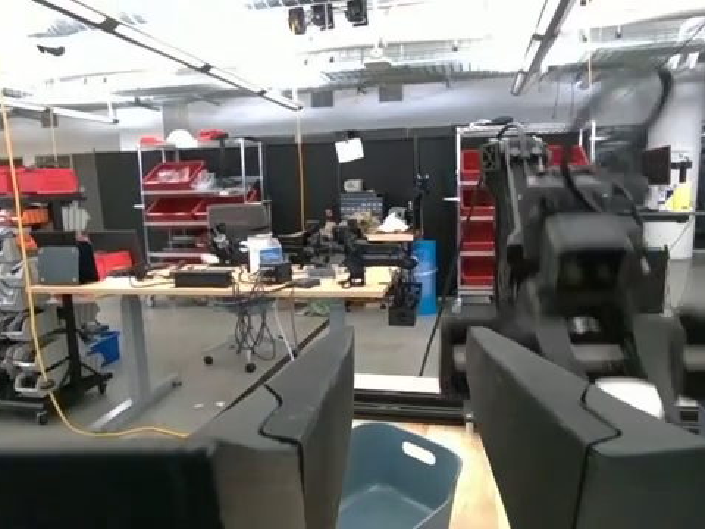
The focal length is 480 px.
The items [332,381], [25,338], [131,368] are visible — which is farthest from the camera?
[131,368]

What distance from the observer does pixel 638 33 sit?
4386 millimetres

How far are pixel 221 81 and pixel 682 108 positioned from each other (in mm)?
4684

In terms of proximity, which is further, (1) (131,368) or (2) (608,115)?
(2) (608,115)

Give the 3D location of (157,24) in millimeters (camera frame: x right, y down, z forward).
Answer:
(-1548, -1915, 3833)

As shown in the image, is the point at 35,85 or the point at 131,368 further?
the point at 35,85

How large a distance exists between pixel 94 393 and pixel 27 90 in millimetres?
3952

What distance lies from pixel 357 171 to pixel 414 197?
0.66 m

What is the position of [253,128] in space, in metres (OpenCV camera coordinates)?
(-1.079, -1.487, 5.249)

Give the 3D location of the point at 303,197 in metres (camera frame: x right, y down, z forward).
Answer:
(-0.500, -0.687, 4.923)

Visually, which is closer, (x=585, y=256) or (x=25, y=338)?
(x=585, y=256)

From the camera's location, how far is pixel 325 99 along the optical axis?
5.17 m

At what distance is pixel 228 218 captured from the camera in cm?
342.8

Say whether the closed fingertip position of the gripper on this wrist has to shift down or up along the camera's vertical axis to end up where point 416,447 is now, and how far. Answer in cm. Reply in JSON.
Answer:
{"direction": "down", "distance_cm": 20.2}

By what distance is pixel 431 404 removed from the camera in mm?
763

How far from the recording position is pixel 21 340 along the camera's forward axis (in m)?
2.58

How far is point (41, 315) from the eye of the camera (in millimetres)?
2630

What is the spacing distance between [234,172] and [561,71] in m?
3.58

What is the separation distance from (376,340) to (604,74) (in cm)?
363.4

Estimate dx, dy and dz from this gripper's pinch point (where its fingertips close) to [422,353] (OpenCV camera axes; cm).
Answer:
(51.8, 65.3, 347.1)

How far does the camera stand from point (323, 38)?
4.47 metres

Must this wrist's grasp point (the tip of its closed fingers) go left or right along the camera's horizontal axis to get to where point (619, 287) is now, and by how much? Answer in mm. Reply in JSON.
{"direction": "right", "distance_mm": 157}

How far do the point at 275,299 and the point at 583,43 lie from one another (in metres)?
4.23

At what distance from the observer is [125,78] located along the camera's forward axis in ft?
17.02

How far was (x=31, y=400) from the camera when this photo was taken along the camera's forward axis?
264.1cm

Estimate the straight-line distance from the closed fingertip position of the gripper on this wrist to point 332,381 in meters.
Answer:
0.04

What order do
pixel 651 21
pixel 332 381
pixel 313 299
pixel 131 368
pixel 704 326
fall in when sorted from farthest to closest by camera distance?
1. pixel 651 21
2. pixel 131 368
3. pixel 313 299
4. pixel 704 326
5. pixel 332 381
